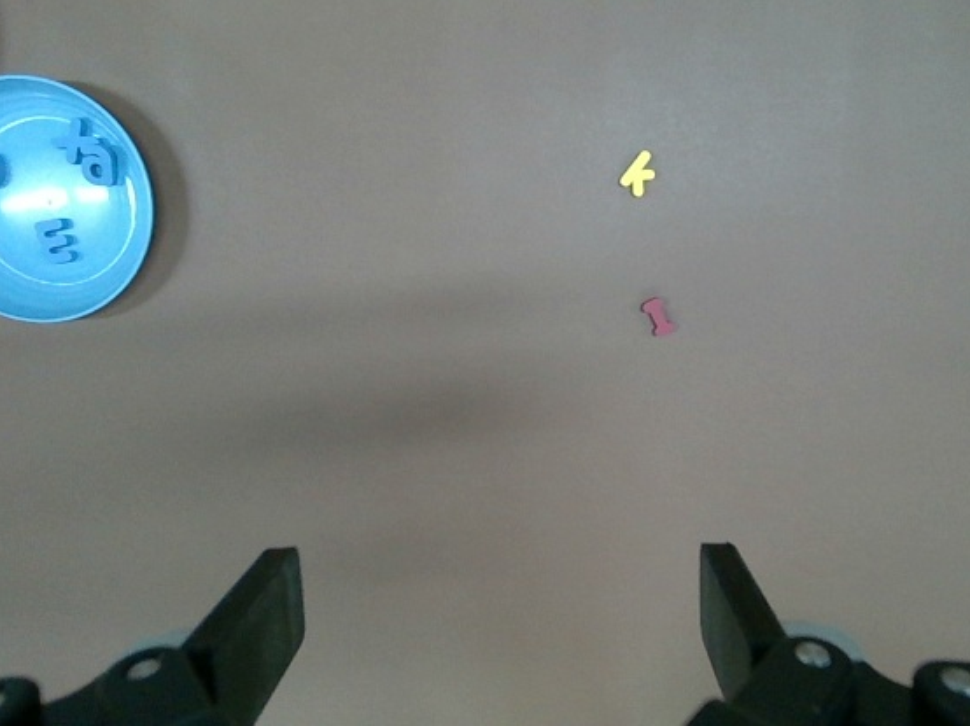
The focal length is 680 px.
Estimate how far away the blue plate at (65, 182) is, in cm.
54.9
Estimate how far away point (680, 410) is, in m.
0.588
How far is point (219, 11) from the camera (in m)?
0.541
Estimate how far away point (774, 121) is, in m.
0.550
